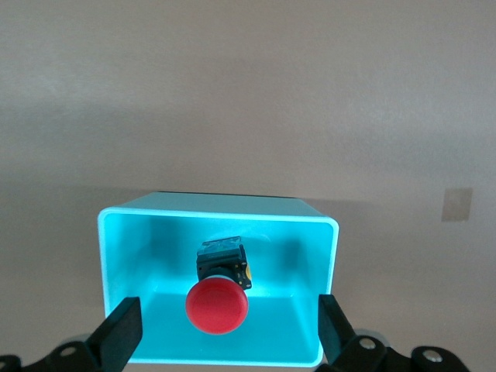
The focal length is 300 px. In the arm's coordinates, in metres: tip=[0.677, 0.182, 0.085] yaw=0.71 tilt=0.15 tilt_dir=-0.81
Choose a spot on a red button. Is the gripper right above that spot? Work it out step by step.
Red button: pixel (216, 306)
Going straight down, the gripper lands at: (233, 283)
Error right in the picture: about -0.010 m
Error up in the picture: about -0.012 m
Picture right, in the arm's axes = (cos(yaw), sin(yaw)) = (cos(0.71), sin(0.71)) = (0.758, 0.652)
Picture up, in the arm's axes = (-sin(yaw), cos(yaw)) = (-0.652, 0.758)
Move = error right * picture right + error up * picture up = -0.010 * (0.758, 0.652) + (-0.012) * (-0.652, 0.758) = (0.000, -0.016) m
Goal = tip + move = (0.677, 0.182) + (0.000, -0.016) = (0.677, 0.166) m
Distance to move = sqrt(0.000^2 + (-0.016)^2) = 0.016 m
Lined up (within 0.02 m)? 0.016 < 0.02, so yes
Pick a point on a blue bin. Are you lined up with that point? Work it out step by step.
Blue bin: pixel (217, 205)
Going straight down, the gripper lands at: (233, 283)
Error right in the picture: about -0.010 m
Error up in the picture: about 0.042 m
Picture right, in the arm's axes = (cos(yaw), sin(yaw)) = (cos(0.71), sin(0.71)) = (0.758, 0.652)
Picture up, in the arm's axes = (-sin(yaw), cos(yaw)) = (-0.652, 0.758)
Move = error right * picture right + error up * picture up = -0.010 * (0.758, 0.652) + 0.042 * (-0.652, 0.758) = (-0.035, 0.025) m
Goal = tip + move = (0.677, 0.182) + (-0.035, 0.025) = (0.642, 0.207) m
Distance to move = sqrt((-0.035)^2 + 0.025^2) = 0.043 m
Lined up (within 0.02 m)? 0.043 >= 0.02, so no
